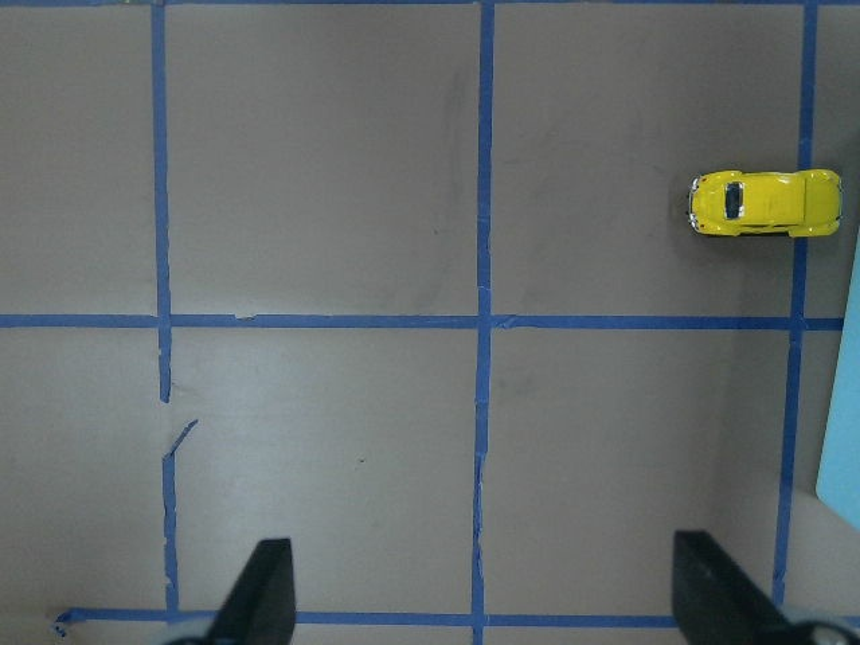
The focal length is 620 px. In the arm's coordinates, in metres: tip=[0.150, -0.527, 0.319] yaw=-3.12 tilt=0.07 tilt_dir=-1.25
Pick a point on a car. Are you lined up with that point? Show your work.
Car: at (730, 202)
Where the gripper would land: (458, 385)
Gap right in the image ~ 0.192 m
Gap up in the image ~ 0.132 m
Image right, in the arm's axes = (cos(yaw), sin(yaw)) = (cos(-3.12), sin(-3.12)) = (-1.000, -0.022)
Image up, in the arm's axes = (-sin(yaw), cos(yaw)) = (0.022, -1.000)
Move = gap right * image right + gap up * image up = 0.192 * (-1.000, -0.022) + 0.132 * (0.022, -1.000) = (-0.189, -0.136) m
Goal = tip + move = (0.150, -0.527) + (-0.189, -0.136) = (-0.039, -0.663) m
Distance to move = sqrt((-0.189)**2 + (-0.136)**2) = 0.233 m
Lined up (within 0.02 m)? 0.233 >= 0.02, so no
